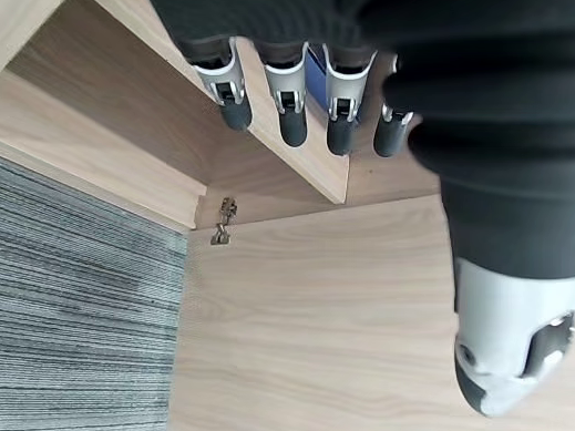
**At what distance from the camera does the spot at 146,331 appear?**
Its depth is about 76.9 cm.

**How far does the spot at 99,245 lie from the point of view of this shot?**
About 71.6 cm.

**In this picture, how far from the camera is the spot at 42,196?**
The spot at 42,196 sits about 65.3 cm away.

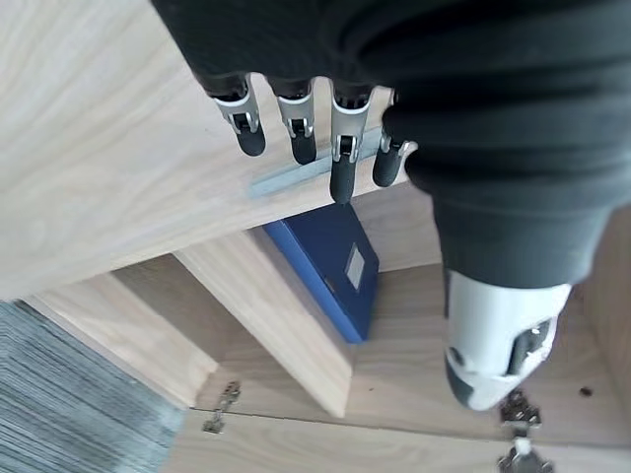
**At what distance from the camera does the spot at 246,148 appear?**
Its depth is about 14.1 cm.

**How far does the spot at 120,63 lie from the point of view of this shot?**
About 20.1 cm.

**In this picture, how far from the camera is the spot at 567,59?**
The spot at 567,59 sits about 4.8 cm away.

